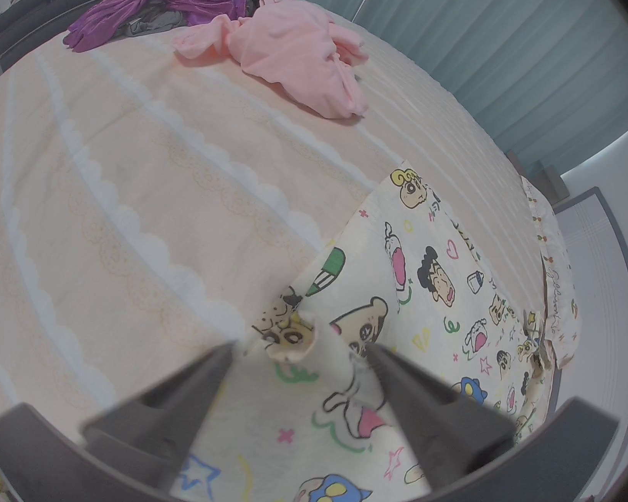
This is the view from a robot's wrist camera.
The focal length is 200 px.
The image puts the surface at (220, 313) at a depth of 10 centimeters.
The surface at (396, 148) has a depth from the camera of 22 centimeters.
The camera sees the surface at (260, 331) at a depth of 10 centimeters.
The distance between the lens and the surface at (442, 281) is 17 centimeters.
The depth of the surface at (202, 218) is 11 centimeters.
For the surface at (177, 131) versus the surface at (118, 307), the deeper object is the surface at (177, 131).
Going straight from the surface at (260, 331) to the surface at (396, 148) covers 24 centimeters.
